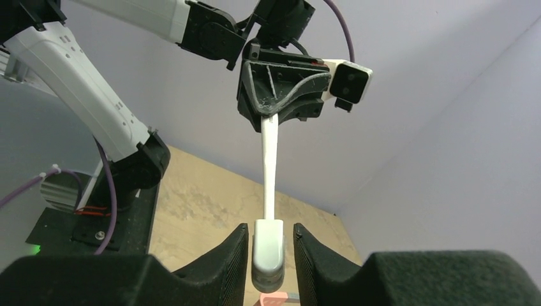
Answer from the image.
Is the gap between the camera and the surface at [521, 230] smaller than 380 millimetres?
nope
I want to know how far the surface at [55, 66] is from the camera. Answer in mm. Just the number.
354
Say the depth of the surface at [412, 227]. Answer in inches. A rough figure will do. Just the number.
33
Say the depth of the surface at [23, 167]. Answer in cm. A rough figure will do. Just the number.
45
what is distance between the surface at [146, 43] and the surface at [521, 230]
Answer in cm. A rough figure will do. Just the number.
97
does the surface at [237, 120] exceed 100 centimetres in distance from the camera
nope
